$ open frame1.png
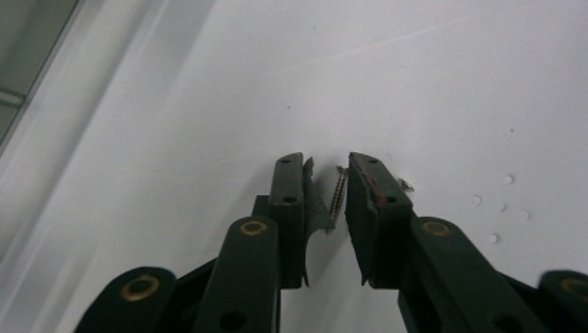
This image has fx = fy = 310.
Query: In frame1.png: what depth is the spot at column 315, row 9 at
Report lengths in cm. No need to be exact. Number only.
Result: 12
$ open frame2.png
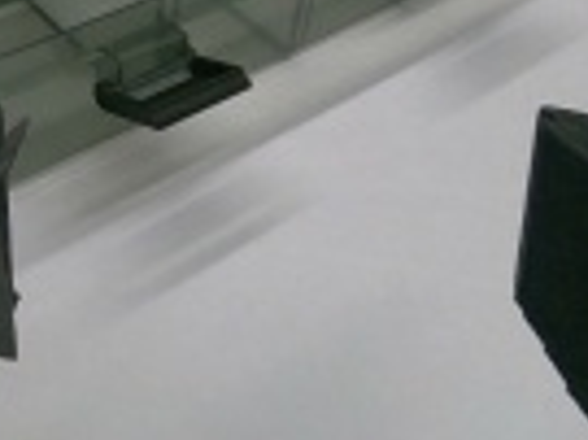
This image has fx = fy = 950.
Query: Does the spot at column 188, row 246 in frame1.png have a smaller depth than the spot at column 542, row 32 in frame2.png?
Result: Yep
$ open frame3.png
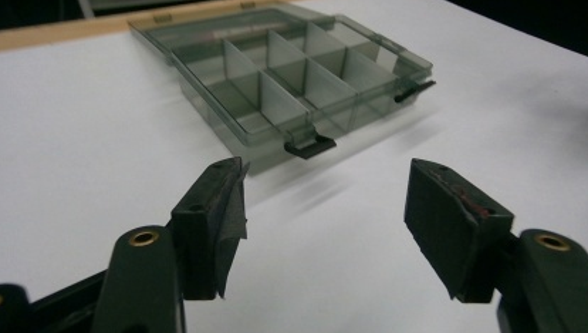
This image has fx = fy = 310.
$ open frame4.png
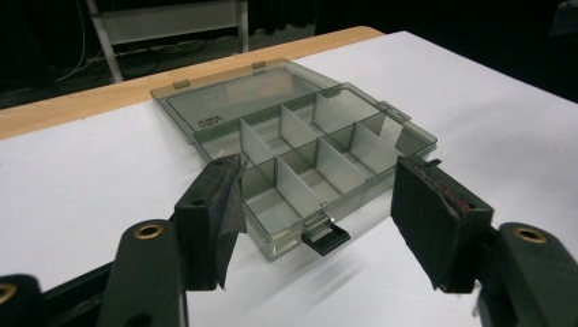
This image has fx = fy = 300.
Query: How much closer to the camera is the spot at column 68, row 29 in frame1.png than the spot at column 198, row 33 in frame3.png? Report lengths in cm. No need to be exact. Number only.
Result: 25
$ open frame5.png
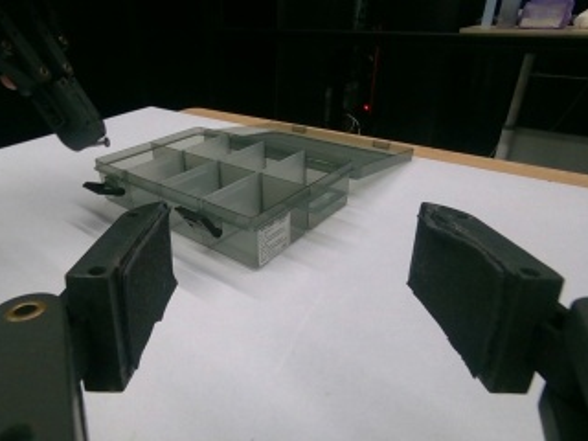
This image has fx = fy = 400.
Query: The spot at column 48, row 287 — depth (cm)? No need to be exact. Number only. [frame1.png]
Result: 11
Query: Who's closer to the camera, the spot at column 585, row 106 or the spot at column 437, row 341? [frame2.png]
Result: spot at column 437, row 341
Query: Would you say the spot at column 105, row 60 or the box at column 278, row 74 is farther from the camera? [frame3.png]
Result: spot at column 105, row 60
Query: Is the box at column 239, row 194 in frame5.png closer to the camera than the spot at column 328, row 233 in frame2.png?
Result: Nope
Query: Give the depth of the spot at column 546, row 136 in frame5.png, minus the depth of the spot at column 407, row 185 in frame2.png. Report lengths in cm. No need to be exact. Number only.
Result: 129
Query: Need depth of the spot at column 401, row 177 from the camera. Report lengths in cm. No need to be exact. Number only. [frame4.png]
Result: 9
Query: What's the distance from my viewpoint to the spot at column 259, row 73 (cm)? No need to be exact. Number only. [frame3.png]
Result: 25
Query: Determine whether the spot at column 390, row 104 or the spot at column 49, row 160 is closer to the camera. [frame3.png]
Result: spot at column 49, row 160
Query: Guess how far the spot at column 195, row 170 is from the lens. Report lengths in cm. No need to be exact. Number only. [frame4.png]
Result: 29
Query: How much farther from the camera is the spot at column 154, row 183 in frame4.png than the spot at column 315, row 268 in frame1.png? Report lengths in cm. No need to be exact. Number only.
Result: 17
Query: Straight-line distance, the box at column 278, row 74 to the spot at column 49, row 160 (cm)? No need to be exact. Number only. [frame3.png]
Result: 18
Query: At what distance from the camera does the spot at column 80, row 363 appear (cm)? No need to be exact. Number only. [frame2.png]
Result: 20
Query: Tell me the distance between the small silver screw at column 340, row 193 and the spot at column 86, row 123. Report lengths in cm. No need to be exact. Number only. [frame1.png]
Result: 9
